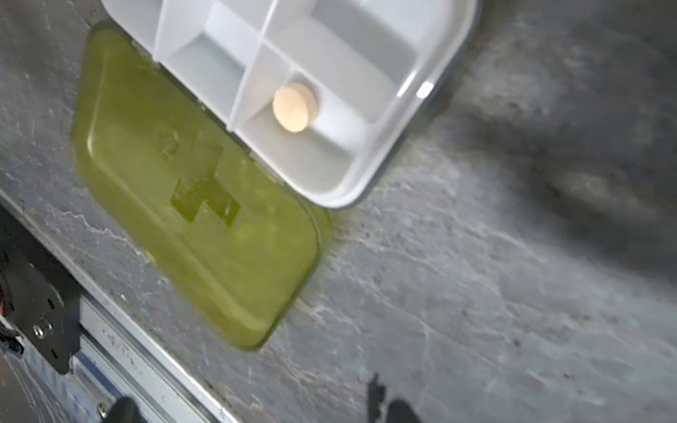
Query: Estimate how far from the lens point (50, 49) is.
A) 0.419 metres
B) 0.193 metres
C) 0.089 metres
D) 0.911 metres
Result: B
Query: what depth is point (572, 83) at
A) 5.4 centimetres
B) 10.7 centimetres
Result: B
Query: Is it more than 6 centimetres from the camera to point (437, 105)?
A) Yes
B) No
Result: A
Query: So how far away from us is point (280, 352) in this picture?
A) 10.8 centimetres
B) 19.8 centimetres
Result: B
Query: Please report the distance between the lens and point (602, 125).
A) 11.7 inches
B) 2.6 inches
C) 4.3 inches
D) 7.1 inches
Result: C
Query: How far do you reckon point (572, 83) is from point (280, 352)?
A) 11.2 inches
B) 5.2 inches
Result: B
